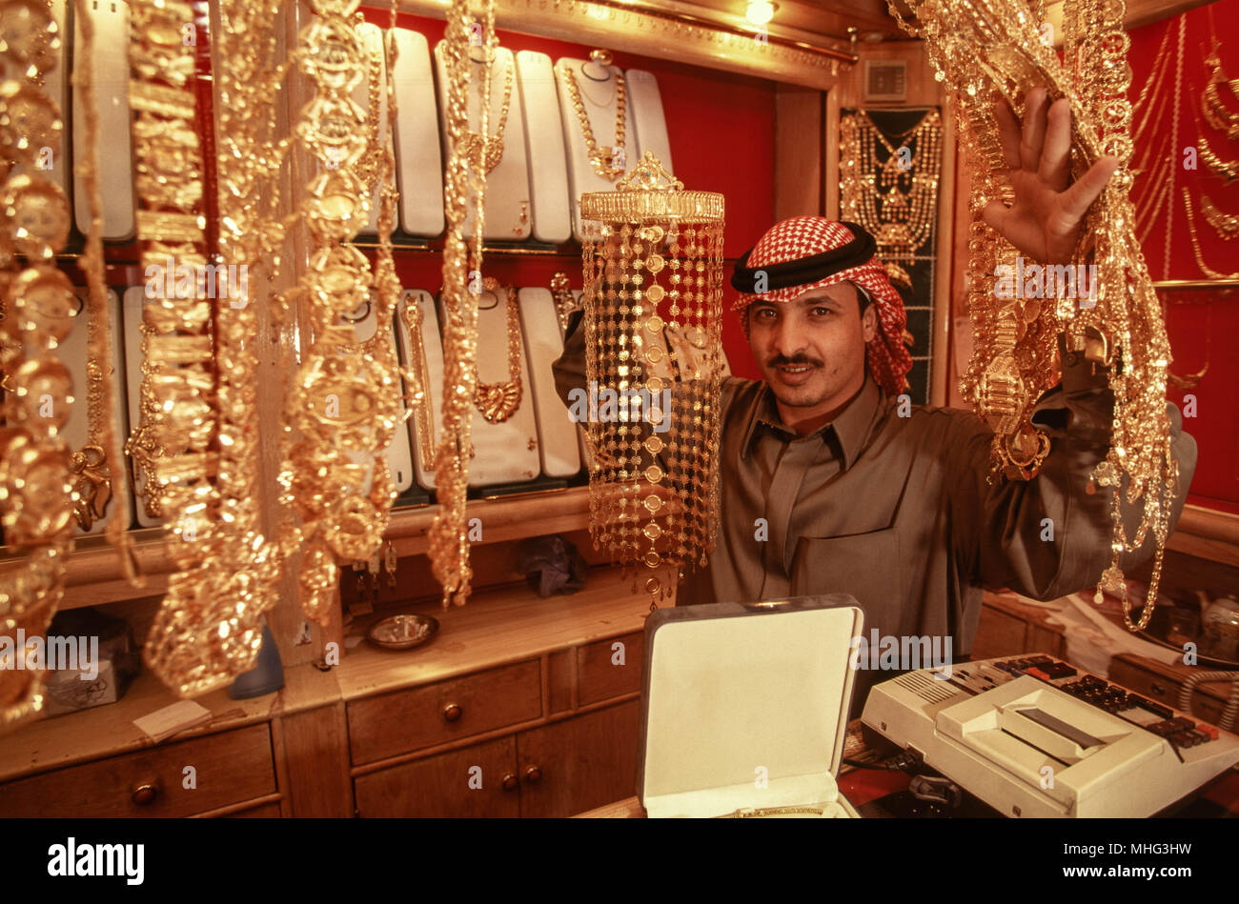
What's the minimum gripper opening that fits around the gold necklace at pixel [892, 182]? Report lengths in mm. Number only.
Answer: 177
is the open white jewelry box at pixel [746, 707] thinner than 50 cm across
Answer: Yes
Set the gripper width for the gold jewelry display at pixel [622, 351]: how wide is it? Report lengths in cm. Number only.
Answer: 16.3
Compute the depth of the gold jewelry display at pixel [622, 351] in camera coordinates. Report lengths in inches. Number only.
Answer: 38.8
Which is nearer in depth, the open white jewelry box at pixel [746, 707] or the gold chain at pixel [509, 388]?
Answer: open white jewelry box
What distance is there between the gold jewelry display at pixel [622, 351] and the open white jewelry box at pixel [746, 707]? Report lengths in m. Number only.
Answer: 0.459
